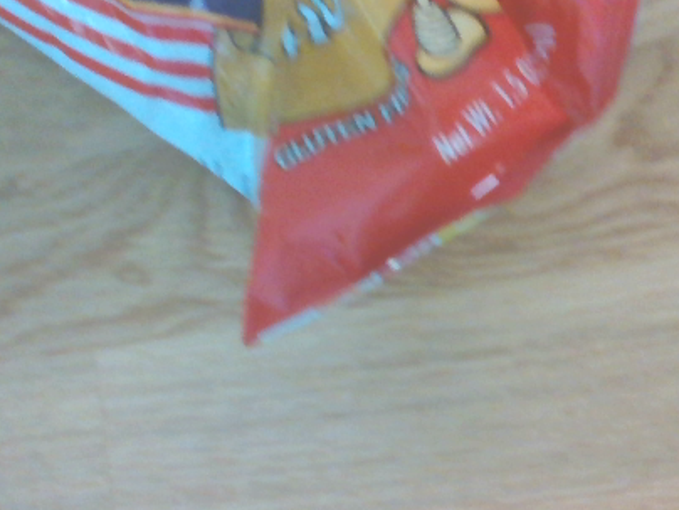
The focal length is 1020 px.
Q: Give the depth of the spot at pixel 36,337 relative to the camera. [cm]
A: 27.2
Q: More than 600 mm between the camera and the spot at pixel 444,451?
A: nope
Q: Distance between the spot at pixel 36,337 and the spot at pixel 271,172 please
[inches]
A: 4.4
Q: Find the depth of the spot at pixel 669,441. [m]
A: 0.238
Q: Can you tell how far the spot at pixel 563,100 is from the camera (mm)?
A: 189
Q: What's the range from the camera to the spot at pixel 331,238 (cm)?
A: 18.2
